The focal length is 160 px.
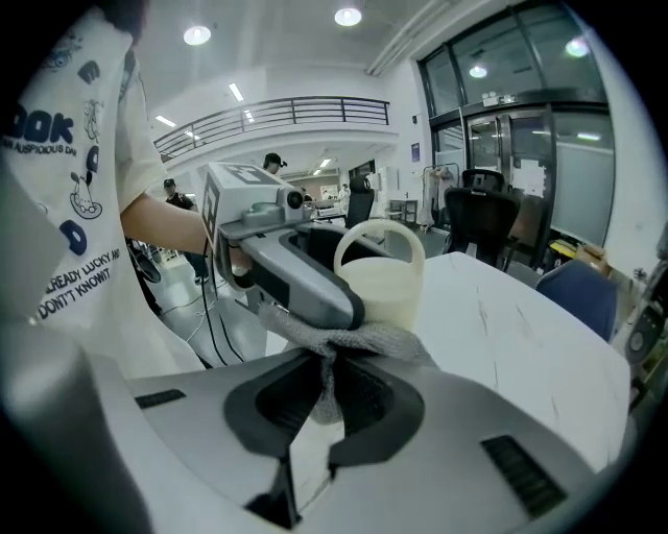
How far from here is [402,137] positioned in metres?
3.136

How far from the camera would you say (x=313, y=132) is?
3.038 m

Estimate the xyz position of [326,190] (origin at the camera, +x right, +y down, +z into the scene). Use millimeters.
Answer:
(-142, -2648, 4854)

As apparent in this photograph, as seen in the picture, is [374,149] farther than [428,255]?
Yes

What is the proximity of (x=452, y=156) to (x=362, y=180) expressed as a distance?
299.3cm

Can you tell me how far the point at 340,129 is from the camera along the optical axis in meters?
3.061

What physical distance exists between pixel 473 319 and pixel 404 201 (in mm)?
4223

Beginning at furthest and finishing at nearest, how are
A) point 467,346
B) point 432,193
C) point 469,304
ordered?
point 432,193
point 469,304
point 467,346

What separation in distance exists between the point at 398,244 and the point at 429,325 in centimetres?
294.1

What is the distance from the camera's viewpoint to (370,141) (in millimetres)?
3362

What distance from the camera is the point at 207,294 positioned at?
75.41 inches

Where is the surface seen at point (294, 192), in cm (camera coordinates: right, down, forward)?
(-3.4, -7.4, 13.8)

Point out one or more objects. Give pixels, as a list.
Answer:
- grey cloth [351, 340]

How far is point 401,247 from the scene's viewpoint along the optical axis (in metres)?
2.780

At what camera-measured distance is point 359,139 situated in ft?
10.830

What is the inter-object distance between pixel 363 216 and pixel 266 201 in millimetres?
1331

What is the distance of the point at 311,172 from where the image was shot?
178.94 inches

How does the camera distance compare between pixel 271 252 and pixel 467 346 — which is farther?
pixel 467 346
